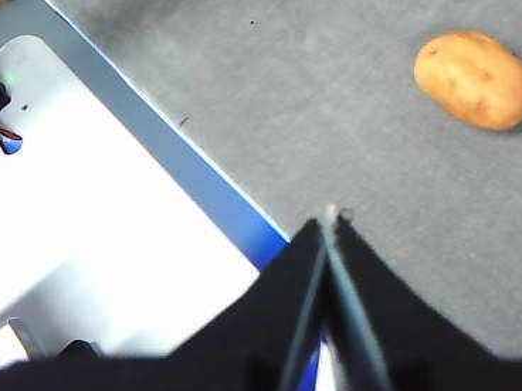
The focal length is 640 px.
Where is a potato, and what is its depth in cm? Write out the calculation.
Location: (470, 72)
Endpoints: (449, 111), (503, 45)
Apparent span = √((503 − 449)² + (111 − 45)²) = 85 px
True span ≈ 6.1 cm
Depth = focal length × true span ÷ apparent span = 640 × 6.1 ÷ 85 = 45.9 cm
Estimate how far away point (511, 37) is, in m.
0.516
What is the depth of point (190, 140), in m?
0.535
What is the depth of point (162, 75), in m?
0.569
